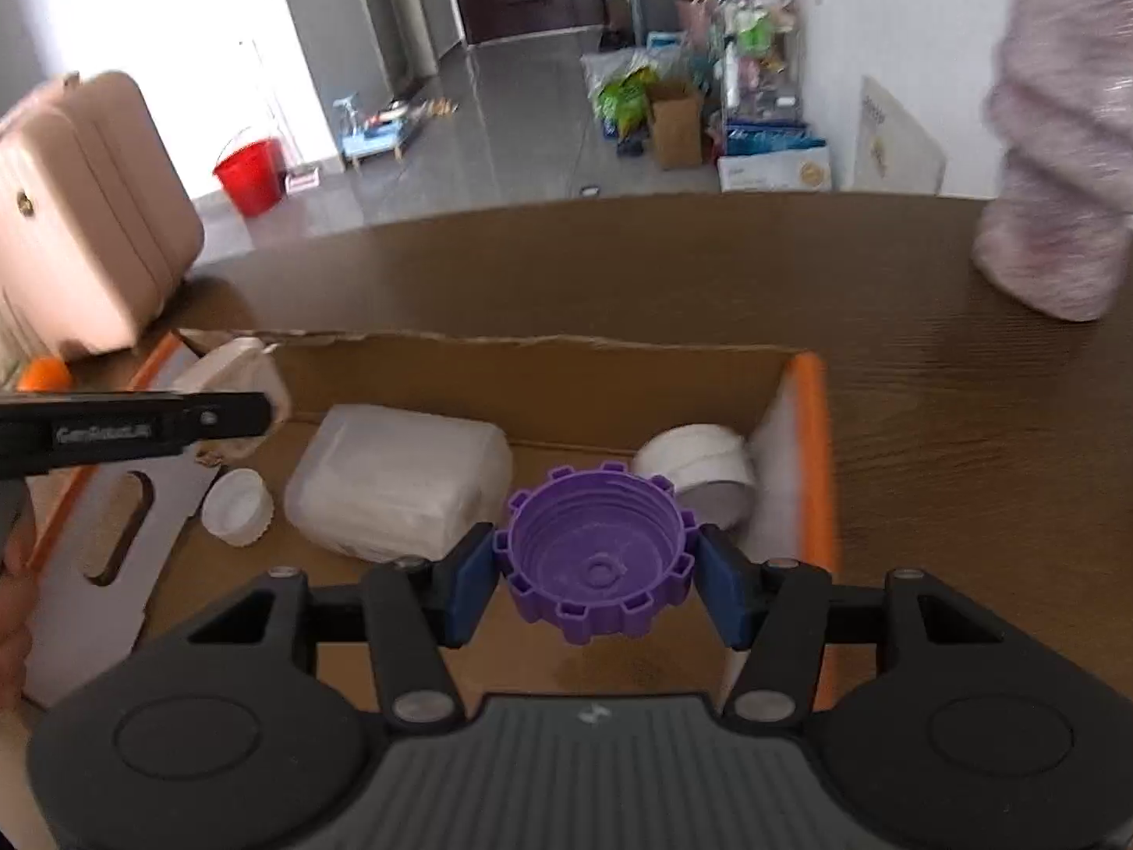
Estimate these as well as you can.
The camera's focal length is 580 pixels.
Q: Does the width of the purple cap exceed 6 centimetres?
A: No.
